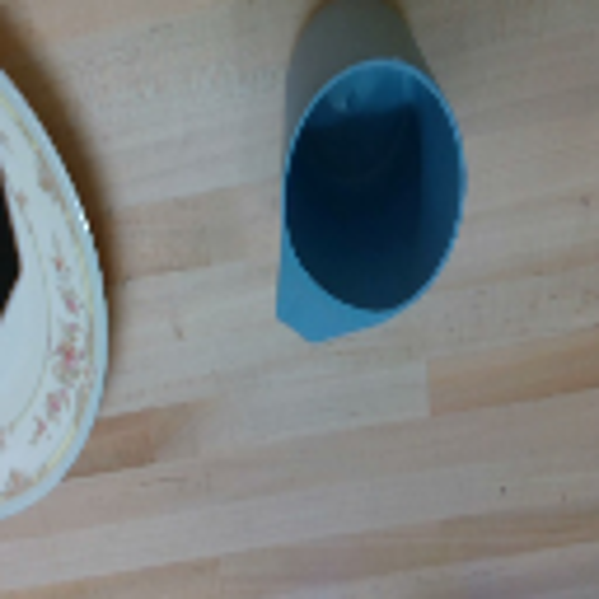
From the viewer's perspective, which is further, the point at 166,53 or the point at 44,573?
the point at 44,573

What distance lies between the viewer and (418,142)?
30.4 cm

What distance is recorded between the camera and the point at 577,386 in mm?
368

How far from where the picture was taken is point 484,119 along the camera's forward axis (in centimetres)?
31.6

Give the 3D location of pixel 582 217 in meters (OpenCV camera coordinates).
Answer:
(0.161, -0.034, 0.334)

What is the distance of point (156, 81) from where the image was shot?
12.23 inches

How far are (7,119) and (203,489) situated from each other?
211 mm

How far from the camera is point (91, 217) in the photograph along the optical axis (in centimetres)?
33.7

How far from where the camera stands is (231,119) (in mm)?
317

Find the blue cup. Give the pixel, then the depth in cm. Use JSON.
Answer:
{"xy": [372, 189], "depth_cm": 32.2}

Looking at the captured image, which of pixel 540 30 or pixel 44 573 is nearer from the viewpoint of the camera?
pixel 540 30

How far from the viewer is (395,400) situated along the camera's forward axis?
37.3 centimetres

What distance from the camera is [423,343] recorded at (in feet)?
1.177

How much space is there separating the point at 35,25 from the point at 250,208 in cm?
13.1

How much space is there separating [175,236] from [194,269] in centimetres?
1.8

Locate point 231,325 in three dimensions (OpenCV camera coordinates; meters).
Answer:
(-0.043, 0.013, 0.358)

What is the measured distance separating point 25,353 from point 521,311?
306mm
